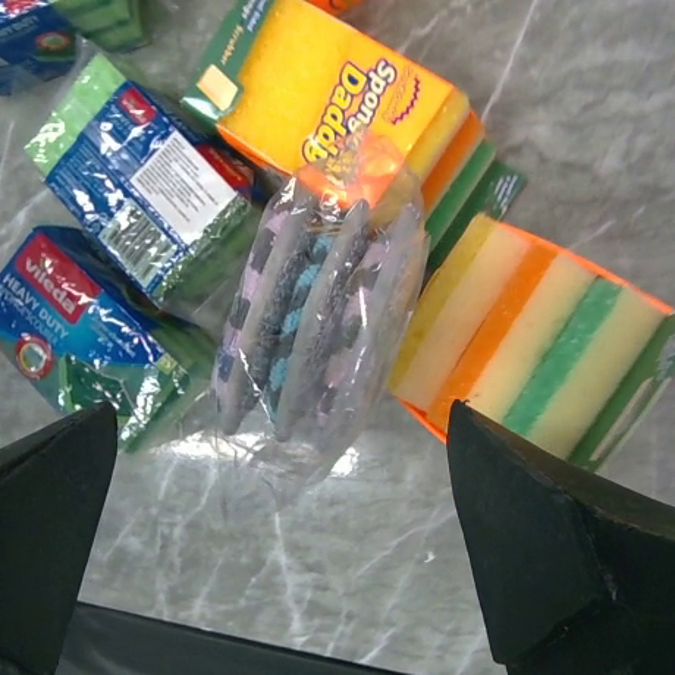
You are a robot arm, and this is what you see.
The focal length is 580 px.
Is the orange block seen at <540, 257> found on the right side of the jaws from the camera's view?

Yes.

